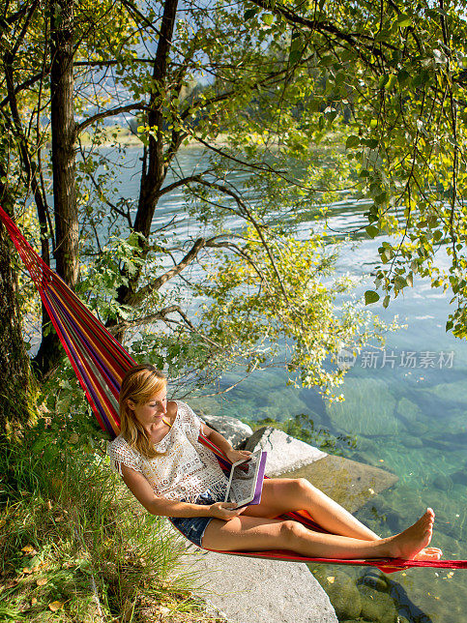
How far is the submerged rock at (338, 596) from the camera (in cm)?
307.2
